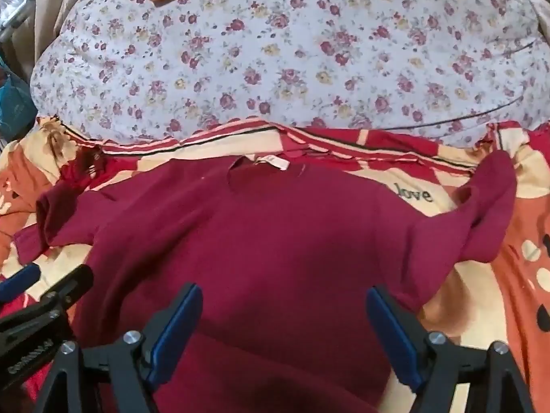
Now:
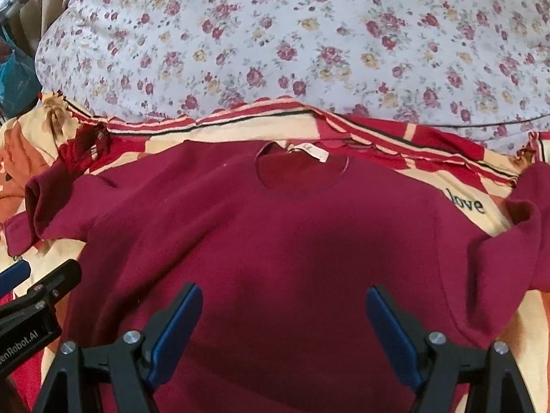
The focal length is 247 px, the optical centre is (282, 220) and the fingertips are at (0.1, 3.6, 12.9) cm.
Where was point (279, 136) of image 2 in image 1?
[249, 151]
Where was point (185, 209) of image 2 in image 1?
[171, 215]
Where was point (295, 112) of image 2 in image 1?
[262, 129]
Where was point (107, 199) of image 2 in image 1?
[108, 210]
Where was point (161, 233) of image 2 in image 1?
[153, 234]
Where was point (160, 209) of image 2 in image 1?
[152, 216]
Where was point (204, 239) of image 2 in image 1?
[186, 237]
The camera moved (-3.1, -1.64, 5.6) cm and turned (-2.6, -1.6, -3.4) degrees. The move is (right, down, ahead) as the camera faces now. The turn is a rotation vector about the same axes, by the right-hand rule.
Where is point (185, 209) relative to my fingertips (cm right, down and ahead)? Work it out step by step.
In image 1: (171, 215)
Lens distortion: too large to triangulate
Depth ≈ 21.2 cm
Right of the camera ≈ -8.8 cm
Down from the camera ≈ -1.0 cm
Offset = (right, down, depth) − fingertips = (-8.8, -1.0, 21.2) − (0.1, 3.6, 12.9) = (-8.9, -4.6, 8.3) cm
Between the fingers? no
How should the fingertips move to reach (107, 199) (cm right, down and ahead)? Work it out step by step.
In image 1: (108, 210)
Lens distortion: too large to triangulate
Depth ≈ 22.5 cm
Right of the camera ≈ -19.6 cm
Down from the camera ≈ -2.4 cm
Offset = (right, down, depth) − fingertips = (-19.6, -2.4, 22.5) − (0.1, 3.6, 12.9) = (-19.7, -6.0, 9.6) cm
Between the fingers? no
